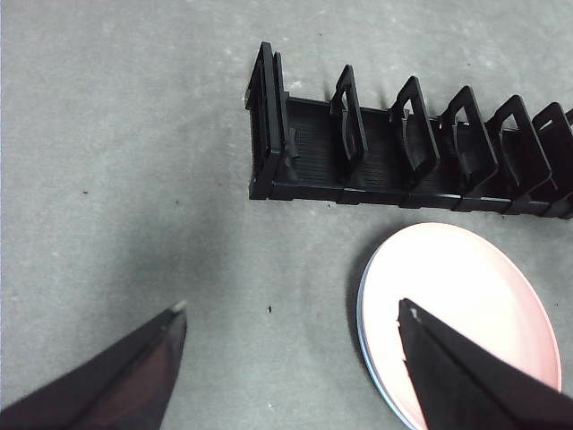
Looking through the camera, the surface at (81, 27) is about 407 millimeters away.
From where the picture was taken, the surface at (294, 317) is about 344 millimeters away.
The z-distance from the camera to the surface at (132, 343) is 96 millimeters.
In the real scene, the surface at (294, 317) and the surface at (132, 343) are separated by 257 millimeters, point to point.
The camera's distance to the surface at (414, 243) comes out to 391 millimeters.
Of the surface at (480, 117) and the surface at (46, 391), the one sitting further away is the surface at (480, 117).
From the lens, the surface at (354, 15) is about 547 millimeters away.
